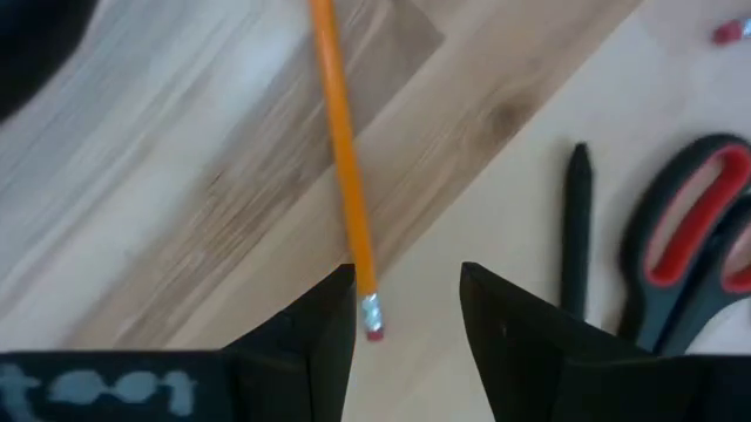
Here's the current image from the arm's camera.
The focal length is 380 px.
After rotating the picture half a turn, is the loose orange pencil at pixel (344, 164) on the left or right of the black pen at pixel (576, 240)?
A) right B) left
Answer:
A
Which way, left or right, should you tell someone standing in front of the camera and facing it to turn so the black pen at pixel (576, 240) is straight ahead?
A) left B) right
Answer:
A
